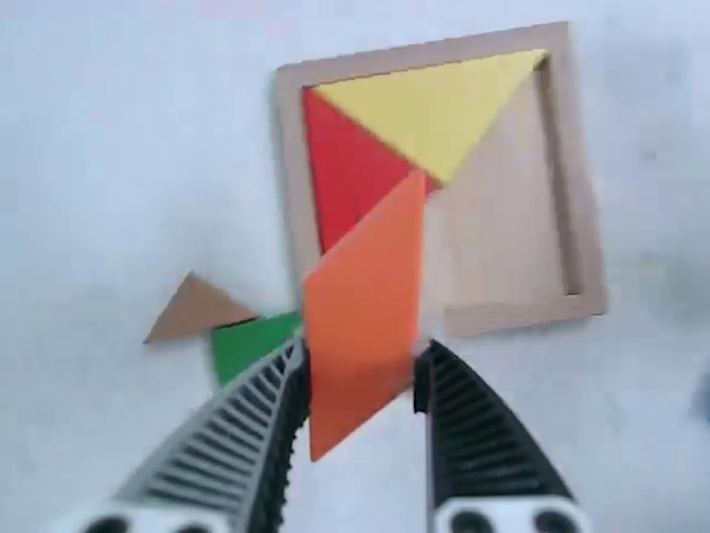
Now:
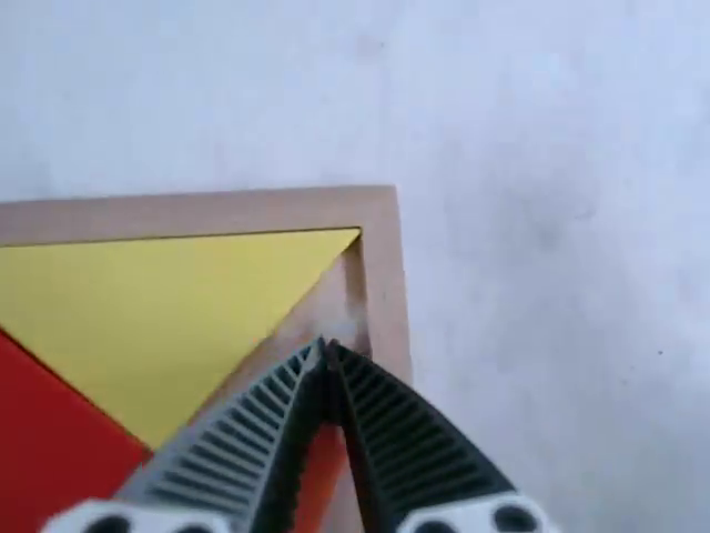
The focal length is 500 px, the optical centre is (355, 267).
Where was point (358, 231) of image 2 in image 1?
[546, 50]
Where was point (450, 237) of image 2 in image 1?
[607, 54]
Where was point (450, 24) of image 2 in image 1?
out of view
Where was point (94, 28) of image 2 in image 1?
out of view
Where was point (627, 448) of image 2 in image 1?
out of view
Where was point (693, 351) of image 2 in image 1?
out of view
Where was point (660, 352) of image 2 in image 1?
out of view
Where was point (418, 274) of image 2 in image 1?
[586, 80]
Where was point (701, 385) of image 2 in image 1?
out of view
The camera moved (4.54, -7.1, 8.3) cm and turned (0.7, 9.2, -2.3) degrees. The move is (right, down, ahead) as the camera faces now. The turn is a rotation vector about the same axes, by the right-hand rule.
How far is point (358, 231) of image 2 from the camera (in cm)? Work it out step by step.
Match in image 1: (546, 50)
Lens distortion: small
Without the rotation = (546, 50) rotated by (-0.7, -9.2, 2.3) degrees = (466, 73)
Shift in y = 73 - 231 = -158 px
Pixels from centre = 73 - 267 = -194 px
Depth = (focal length · move down - pixels from centre · move ahead) / shift = (500 · (-7.1) - (-194) · 8.3) / (-158) = (-3550 - (-1610.2)) / (-158) = -1939.8 / (-158) = 12.3 cm
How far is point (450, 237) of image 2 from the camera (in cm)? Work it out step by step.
Match in image 1: (607, 54)
Lens distortion: small
Without the rotation = (607, 54) rotated by (-0.7, -9.2, 2.3) degrees = (520, 83)
Shift in y = 83 - 237 = -154 px
Pixels from centre = 83 - 267 = -184 px
Depth = (focal length · move down - pixels from centre · move ahead) / shift = (500 · (-7.1) - (-184) · 8.3) / (-154) = (-3550 - (-1527.2)) / (-154) = -2022.8 / (-154) = 13.1 cm
